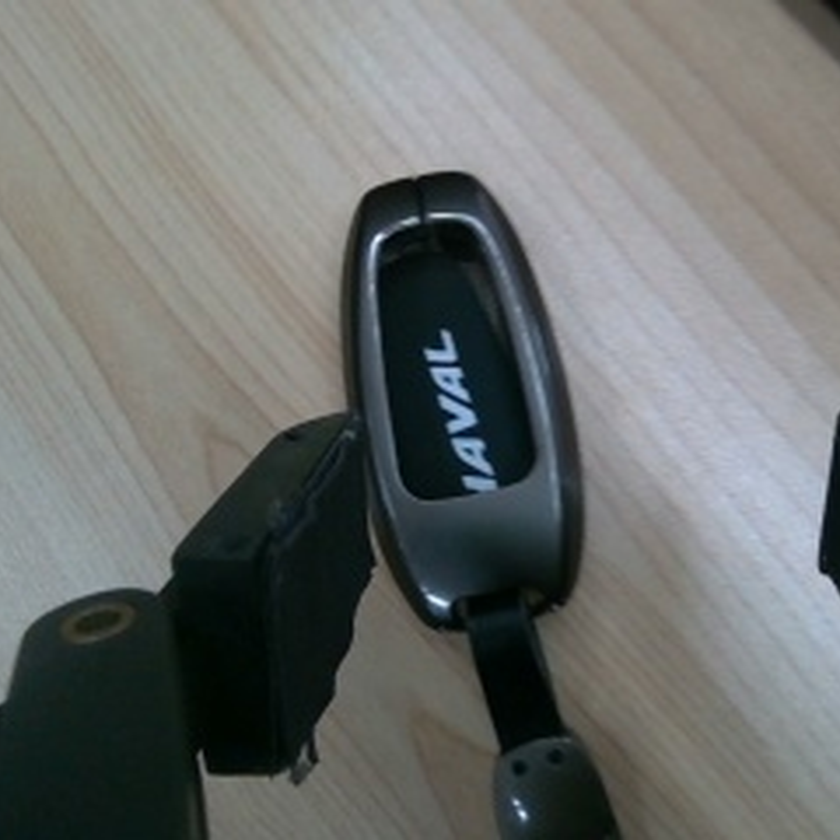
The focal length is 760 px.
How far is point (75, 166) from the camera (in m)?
0.168
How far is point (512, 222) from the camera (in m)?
0.164
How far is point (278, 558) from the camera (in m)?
0.069
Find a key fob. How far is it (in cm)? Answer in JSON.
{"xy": [456, 390], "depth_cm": 14.7}
